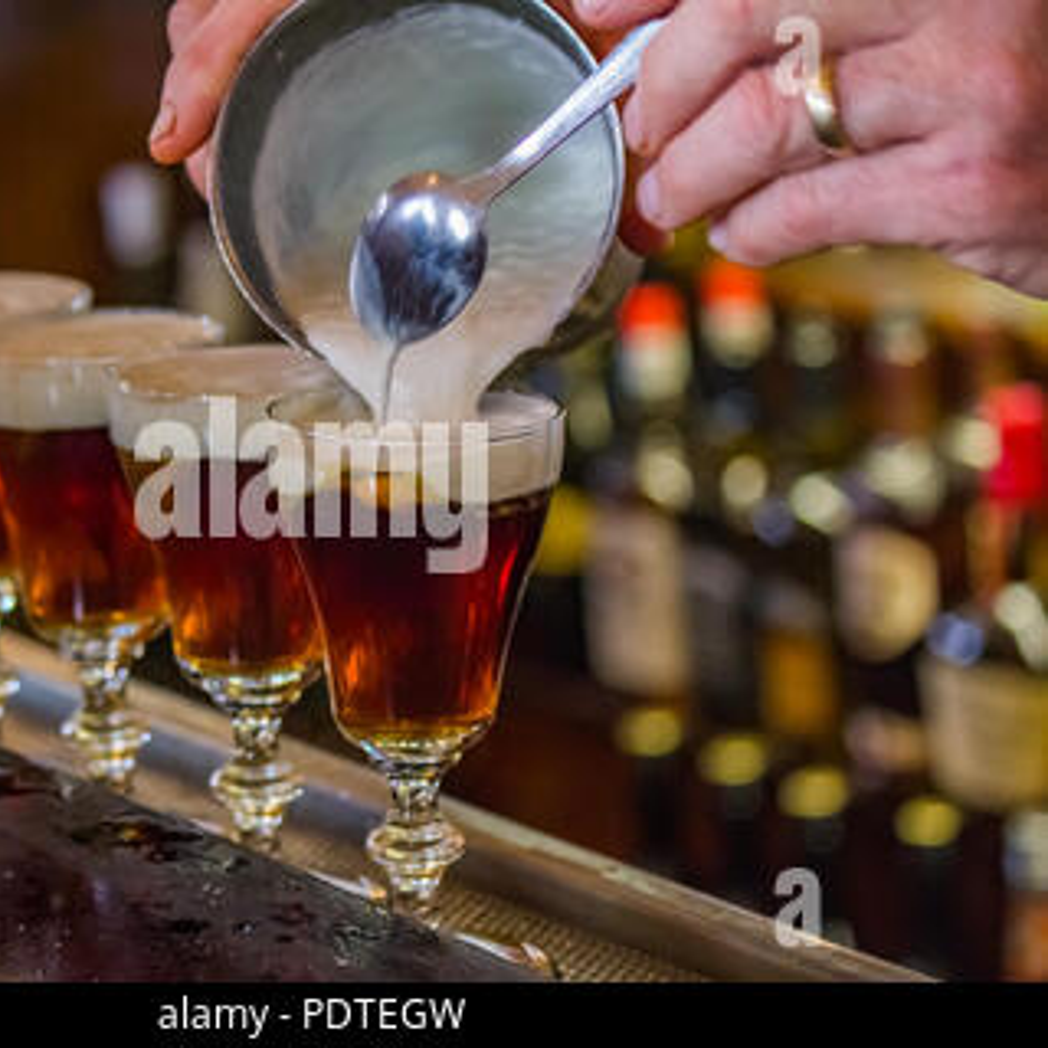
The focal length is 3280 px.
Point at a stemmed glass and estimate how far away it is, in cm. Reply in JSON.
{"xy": [417, 591], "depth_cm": 84.8}
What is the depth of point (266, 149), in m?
0.899
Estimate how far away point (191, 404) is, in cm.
89.1
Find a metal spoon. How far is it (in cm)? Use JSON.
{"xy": [453, 211], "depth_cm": 83.7}
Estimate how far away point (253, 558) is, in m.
0.914
